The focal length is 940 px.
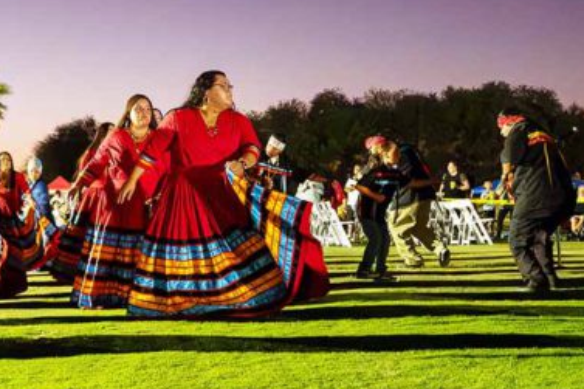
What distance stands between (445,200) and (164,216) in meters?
16.6

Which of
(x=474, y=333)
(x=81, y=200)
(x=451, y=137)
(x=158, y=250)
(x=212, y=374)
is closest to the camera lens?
(x=212, y=374)

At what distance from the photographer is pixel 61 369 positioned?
220 inches

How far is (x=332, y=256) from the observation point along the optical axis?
18.5 meters

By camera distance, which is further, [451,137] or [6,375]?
[451,137]

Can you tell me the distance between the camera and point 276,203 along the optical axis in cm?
846

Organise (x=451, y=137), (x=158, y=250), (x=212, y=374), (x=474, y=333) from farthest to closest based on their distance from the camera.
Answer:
1. (x=451, y=137)
2. (x=158, y=250)
3. (x=474, y=333)
4. (x=212, y=374)

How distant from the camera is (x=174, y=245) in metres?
8.37

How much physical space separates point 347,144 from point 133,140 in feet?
172

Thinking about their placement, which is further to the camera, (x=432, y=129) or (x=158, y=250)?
(x=432, y=129)

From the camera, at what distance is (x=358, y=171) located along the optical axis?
14.4 meters

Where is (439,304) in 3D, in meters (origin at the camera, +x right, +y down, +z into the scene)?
(1.36, 1.02, 8.85)

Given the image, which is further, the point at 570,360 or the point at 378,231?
the point at 378,231

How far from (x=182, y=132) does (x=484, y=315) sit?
3036 mm

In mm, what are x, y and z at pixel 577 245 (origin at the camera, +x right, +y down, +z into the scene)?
(6128, 1102, 20722)

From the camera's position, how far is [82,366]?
5684 millimetres

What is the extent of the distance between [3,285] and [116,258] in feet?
7.54

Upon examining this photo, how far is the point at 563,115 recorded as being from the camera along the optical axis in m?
62.0

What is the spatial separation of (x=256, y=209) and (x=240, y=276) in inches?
25.8

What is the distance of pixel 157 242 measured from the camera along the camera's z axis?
842 centimetres

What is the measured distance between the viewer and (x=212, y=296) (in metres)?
8.22

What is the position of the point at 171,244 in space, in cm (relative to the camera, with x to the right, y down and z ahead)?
(-108, 44, 839)

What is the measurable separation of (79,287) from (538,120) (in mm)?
5015
